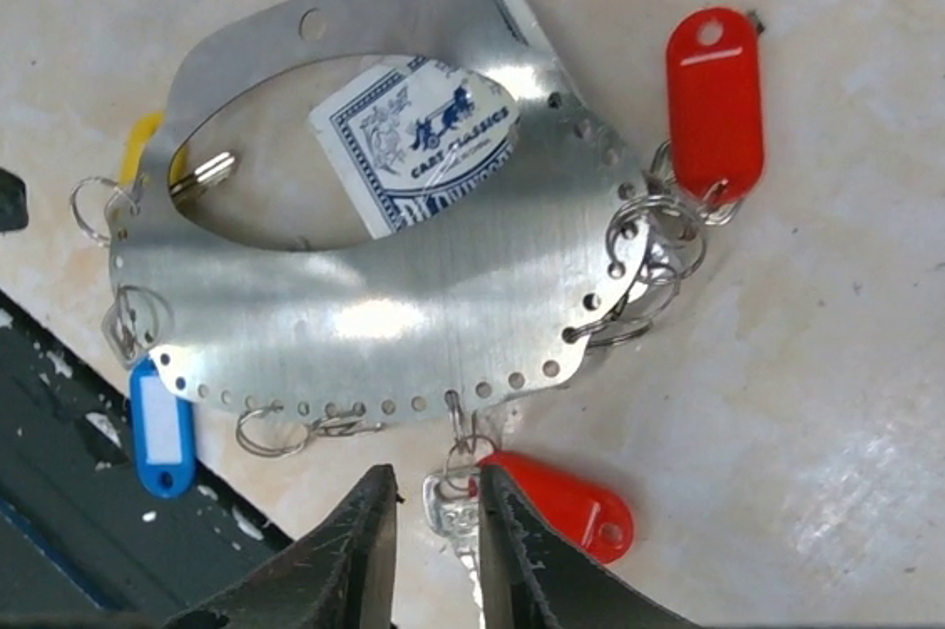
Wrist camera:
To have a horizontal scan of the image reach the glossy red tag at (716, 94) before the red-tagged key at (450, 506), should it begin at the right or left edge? right
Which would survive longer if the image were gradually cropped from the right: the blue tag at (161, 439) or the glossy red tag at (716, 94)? the blue tag
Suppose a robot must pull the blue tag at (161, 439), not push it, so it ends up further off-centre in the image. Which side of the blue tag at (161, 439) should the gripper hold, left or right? left
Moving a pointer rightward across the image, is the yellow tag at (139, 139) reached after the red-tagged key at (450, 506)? no
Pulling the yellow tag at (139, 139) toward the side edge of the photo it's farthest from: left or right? right
